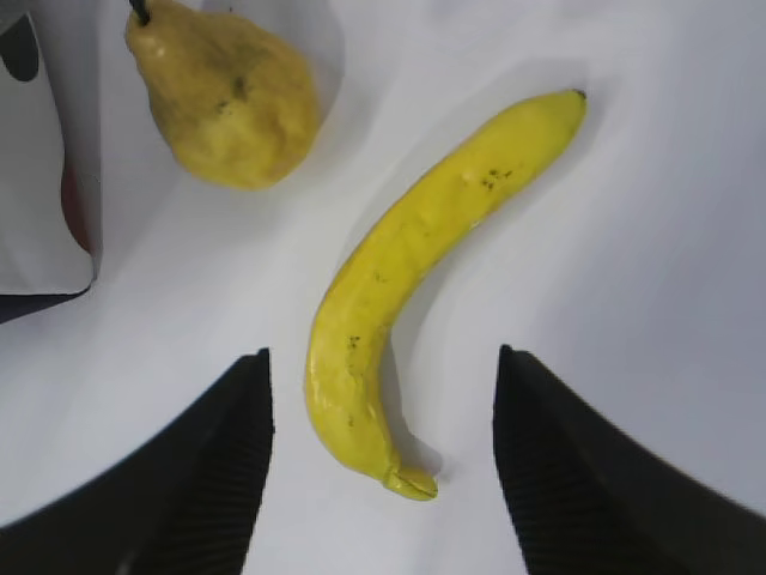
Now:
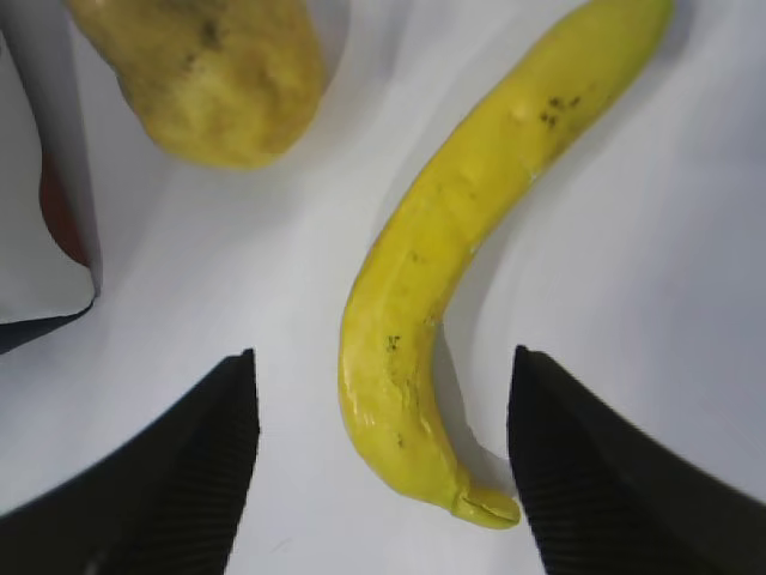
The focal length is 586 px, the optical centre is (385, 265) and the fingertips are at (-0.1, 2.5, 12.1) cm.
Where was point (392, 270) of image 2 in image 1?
[358, 285]
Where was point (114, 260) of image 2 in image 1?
[114, 250]
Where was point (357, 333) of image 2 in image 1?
[325, 332]
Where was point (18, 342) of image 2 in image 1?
[21, 312]
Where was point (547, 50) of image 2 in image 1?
[491, 133]
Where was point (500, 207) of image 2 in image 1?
[447, 245]
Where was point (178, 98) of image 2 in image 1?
[207, 132]
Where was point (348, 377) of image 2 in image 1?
[314, 367]
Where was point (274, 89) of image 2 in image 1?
[282, 134]
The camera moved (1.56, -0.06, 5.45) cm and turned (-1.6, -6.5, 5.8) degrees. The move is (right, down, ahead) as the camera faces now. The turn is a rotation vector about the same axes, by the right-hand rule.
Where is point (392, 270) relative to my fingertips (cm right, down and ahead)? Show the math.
In image 1: (358, 285)
Lens distortion: small
Without the rotation = (358, 285) rotated by (1.6, 6.5, -5.8) degrees = (426, 268)
Parallax in x = 426 − 392 = 34 px
Pixels from centre = 426 − 385 = 41 px
Depth = (focal length × move right − pixels from centre × move ahead) / parallax = (586 × 1.56 − 41 × 5.45) / 34 = (914.16 − 223.45) / 34 = 690.71 / 34 = 20.3 cm
Right of the camera = (x − centre x) × depth / focal length = (392 − 385) × 20.3 / 586 = 0.2 cm
Down from the camera = (y − centre y) × depth / focal length = (270 − 265) × 20.3 / 586 = 0.2 cm
Offset = (right, down, depth) − fingertips = (0.2, 0.2, 20.3) − (-0.1, 2.5, 12.1) = (0.3, -2.3, 8.2) cm
If I closed now, would that point be between the fingertips? no
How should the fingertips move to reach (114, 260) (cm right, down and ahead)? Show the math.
In image 1: (114, 250)
Lens distortion: small
Without the rotation = (114, 250) rotated by (1.6, 6.5, -5.8) degrees = (190, 258)
Parallax in x = 190 − 114 = 76 px
Pixels from centre = 190 − 385 = -195 px
Depth = (focal length × move right − pixels from centre × move ahead) / parallax = (586 × 1.56 − (-195) × 5.45) / 76 = (914.16 − (-1062.75)) / 76 = 1976.91 / 76 = 26.0 cm
Right of the camera = (x − centre x) × depth / focal length = (114 − 385) × 26.0 / 586 = -12.0 cm
Down from the camera = (y − centre y) × depth / focal length = (260 − 265) × 26.0 / 586 = -0.2 cm
Offset = (right, down, depth) − fingertips = (-12.0, -0.2, 26.0) − (-0.1, 2.5, 12.1) = (-11.9, -2.7, 13.9) cm
If I closed now, would that point be between the fingertips? no
